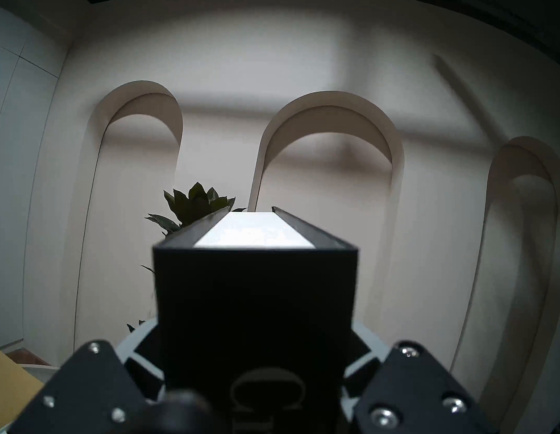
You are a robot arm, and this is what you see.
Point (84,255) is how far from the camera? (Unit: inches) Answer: Point (84,255) sits about 67.0 inches away.
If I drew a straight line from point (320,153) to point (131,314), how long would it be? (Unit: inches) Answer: Looks like 67.5 inches.
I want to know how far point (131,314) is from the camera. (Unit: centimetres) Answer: 163.1 centimetres or so.
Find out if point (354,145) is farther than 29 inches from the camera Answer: yes
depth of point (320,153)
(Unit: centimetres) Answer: It's about 160.5 centimetres away.
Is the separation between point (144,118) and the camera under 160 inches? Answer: yes
